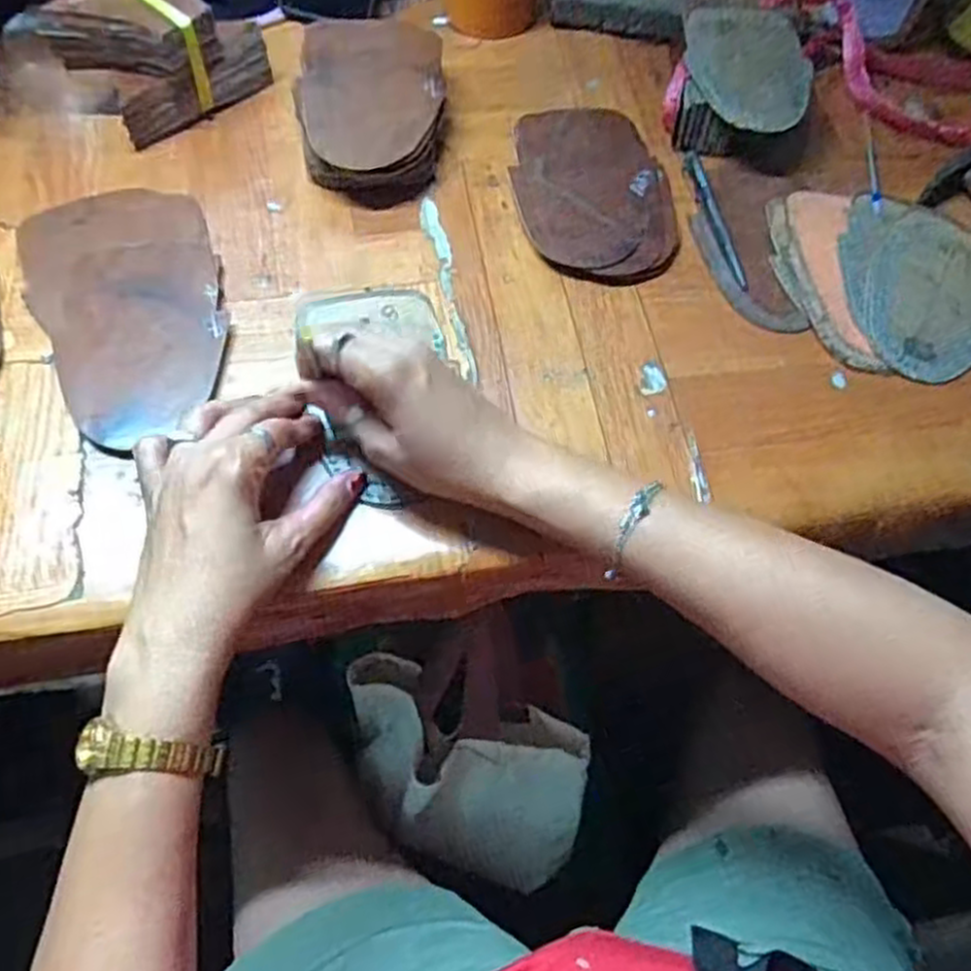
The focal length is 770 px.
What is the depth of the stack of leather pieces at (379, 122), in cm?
55.6
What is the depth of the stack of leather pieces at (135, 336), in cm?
46.8
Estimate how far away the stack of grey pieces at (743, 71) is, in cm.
58.2
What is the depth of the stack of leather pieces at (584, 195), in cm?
54.3
